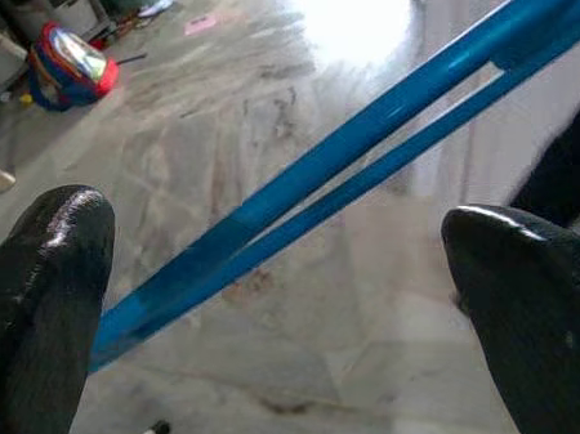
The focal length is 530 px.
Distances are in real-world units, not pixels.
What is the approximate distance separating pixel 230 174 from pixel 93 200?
4.139 feet

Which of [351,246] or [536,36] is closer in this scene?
[536,36]

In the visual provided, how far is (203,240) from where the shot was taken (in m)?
0.13

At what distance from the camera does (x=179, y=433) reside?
910 mm

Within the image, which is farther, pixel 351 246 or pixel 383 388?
pixel 351 246

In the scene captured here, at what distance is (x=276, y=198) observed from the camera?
0.13 metres

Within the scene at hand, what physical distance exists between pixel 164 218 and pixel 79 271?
1.25m

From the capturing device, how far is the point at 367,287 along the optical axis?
3.325 ft

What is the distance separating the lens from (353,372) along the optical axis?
0.91 m

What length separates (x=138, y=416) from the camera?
949 millimetres

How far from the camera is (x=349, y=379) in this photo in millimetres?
908

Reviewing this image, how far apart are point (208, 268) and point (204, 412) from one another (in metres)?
0.87

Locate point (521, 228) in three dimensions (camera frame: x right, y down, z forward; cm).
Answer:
(3.6, 0.2, 8.6)

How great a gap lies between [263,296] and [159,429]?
0.31m

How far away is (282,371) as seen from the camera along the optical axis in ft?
3.09

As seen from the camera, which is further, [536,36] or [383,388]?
[383,388]

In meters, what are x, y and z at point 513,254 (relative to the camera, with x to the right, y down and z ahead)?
(0.035, 0.006, 0.086)
